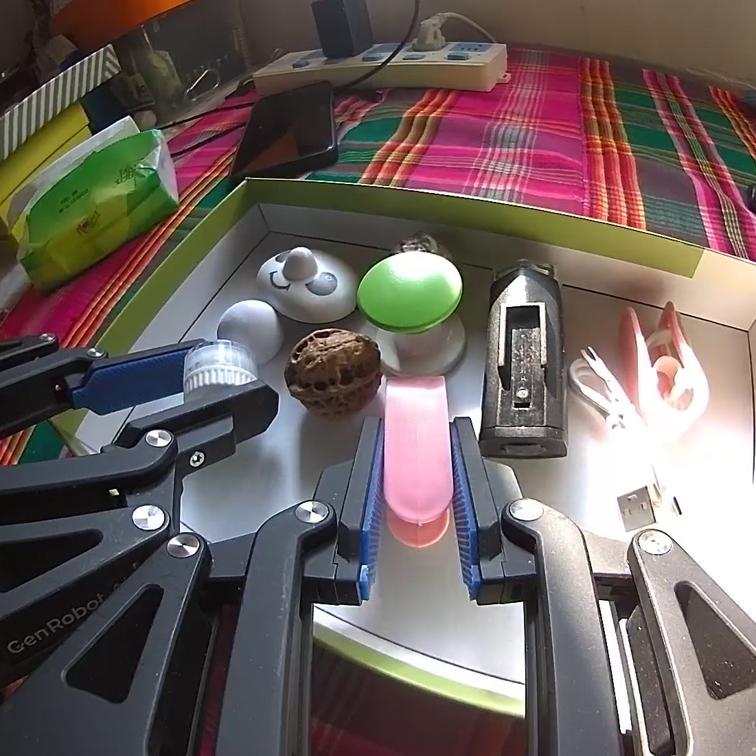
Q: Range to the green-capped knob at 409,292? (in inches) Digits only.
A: 5.2
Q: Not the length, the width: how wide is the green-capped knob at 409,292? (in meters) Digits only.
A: 0.033
